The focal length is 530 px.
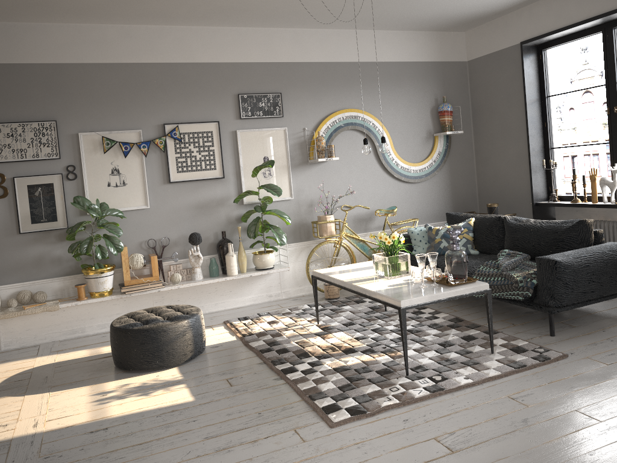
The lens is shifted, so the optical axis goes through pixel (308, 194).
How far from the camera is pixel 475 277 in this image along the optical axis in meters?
4.56

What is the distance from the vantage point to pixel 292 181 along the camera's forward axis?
5999 mm

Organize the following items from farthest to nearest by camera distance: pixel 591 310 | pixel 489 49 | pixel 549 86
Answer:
pixel 489 49 > pixel 549 86 > pixel 591 310

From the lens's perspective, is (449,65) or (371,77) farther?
(449,65)

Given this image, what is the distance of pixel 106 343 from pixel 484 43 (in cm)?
544

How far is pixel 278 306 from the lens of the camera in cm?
560

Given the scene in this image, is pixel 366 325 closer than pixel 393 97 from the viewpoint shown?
Yes

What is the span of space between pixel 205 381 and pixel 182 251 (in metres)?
2.06

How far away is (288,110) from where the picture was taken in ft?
19.6

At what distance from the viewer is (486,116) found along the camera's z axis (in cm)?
670

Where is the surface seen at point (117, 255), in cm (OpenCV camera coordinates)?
(-190, 60, 529)

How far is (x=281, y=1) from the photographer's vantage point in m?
5.03

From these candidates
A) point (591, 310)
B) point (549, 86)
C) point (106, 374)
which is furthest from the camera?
point (549, 86)

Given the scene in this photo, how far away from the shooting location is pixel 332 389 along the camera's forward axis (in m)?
3.31

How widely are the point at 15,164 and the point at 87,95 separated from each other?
0.92 m

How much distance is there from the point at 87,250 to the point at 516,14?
522cm

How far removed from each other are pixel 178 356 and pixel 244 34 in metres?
3.46

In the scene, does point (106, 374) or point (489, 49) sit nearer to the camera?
point (106, 374)

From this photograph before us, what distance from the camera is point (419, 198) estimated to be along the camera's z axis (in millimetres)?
6654

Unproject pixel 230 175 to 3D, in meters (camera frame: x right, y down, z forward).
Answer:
(-0.84, -0.21, 5.72)

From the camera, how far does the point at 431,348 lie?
12.7ft

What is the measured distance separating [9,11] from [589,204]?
19.0ft

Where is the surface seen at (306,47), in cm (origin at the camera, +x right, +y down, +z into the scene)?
(-2, -168, 606)
